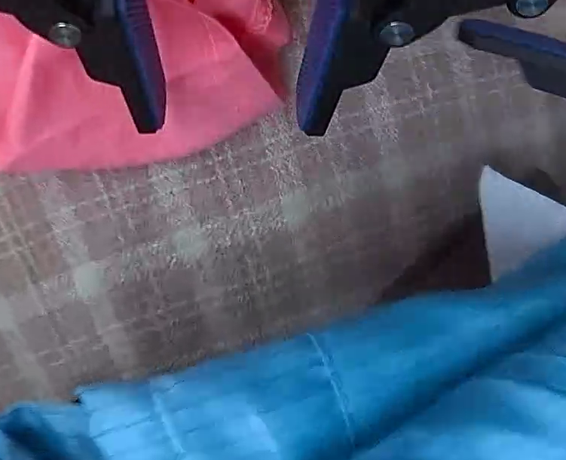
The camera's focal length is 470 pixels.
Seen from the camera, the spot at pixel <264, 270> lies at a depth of 0.17m.
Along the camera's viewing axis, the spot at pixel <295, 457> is 0.09m out.
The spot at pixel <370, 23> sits 0.08m from the camera.
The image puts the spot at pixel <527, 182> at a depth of 0.18m.
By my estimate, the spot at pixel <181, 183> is 0.15m from the camera.
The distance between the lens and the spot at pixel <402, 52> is 0.15m.
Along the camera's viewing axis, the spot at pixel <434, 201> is 0.17m out.
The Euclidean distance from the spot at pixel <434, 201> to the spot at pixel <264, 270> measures 0.07m.
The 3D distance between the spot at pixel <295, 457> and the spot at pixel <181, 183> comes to 0.10m.
